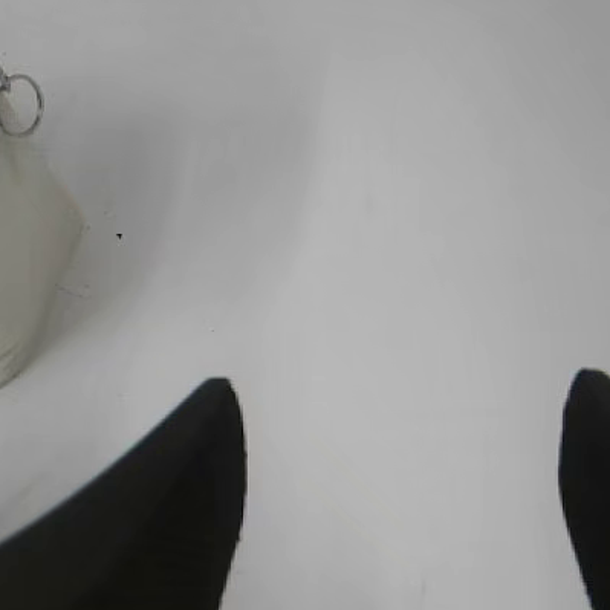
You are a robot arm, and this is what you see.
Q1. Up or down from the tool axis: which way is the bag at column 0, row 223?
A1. Down.

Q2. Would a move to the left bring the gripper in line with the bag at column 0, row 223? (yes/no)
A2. yes

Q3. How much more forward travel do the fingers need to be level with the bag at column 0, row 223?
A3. Approximately 23.9 cm.

